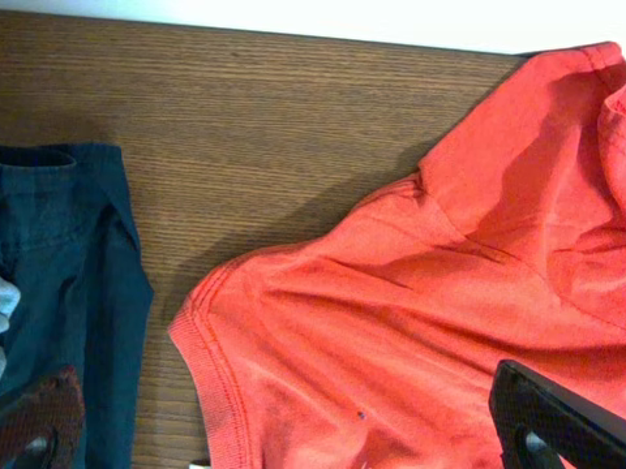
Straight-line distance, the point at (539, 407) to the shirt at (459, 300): 17.0 centimetres.
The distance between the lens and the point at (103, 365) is 20.7 centimetres.
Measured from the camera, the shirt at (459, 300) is 24.4 centimetres away.
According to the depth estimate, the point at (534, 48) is 26.8 centimetres from the camera.
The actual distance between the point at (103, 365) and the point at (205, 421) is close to 6.1 centimetres.
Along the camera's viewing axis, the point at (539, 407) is 8.0 centimetres out.
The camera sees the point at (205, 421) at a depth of 22.4 centimetres.
